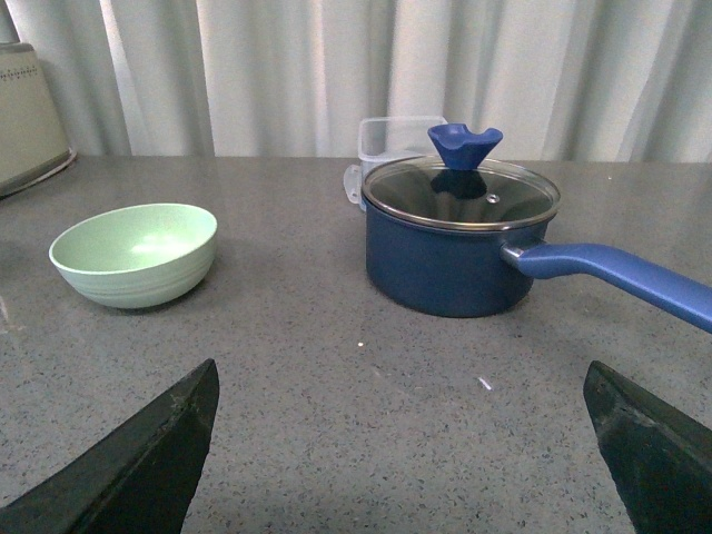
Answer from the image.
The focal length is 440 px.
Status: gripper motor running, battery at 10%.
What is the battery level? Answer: It's at 10%.
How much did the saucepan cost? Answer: The photo can't show what the saucepan cost.
Which object, the surface at x=424, y=67 or the surface at x=566, y=273, has more distance to the camera? Answer: The surface at x=424, y=67
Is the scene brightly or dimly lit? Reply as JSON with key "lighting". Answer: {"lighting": "bright"}
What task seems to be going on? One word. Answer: Manipulation
Is the surface at x=602, y=38 at less than 56 inches from the camera? Answer: Yes
What's the camera depth reading for the green bowl seen at x=135, y=254 in inches? A rough figure will do. Say it as you would aloud. Answer: Seventeen inches
